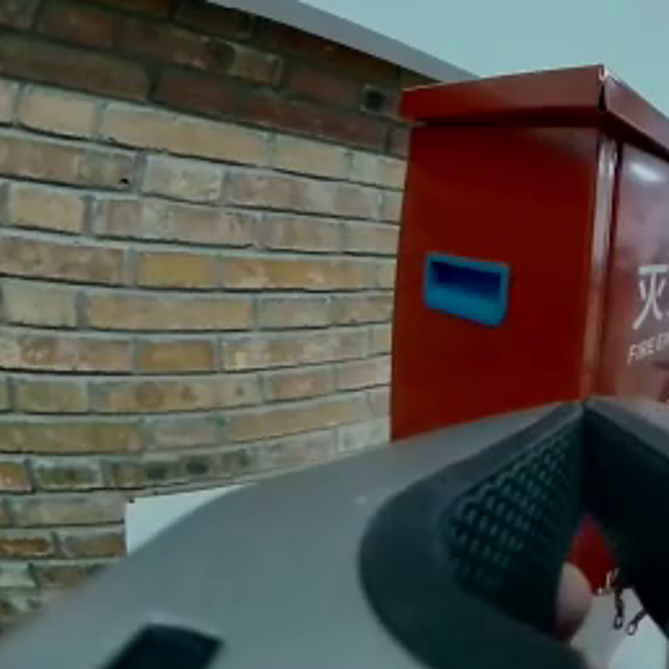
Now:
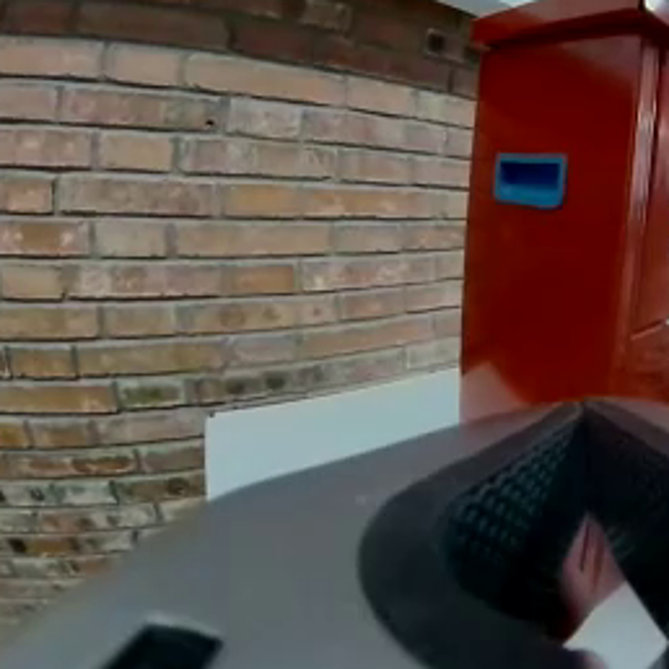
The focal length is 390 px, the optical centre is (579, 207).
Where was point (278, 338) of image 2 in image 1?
[198, 420]
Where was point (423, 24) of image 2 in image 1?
[360, 80]
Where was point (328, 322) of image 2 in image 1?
[251, 403]
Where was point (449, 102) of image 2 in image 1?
[386, 163]
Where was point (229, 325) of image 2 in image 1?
[145, 405]
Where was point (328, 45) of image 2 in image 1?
[255, 99]
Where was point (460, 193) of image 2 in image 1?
[393, 267]
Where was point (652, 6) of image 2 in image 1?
[610, 101]
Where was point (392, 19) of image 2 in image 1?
[327, 73]
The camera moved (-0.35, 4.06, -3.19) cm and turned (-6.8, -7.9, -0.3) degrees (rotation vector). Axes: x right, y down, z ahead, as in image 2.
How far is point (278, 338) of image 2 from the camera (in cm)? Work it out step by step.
In image 1: (198, 420)
Lens distortion: too large to triangulate
Estimated depth ≈ 51.0 cm
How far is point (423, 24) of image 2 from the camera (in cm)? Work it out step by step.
In image 1: (360, 80)
Lens distortion: too large to triangulate
Estimated depth ≈ 62.2 cm
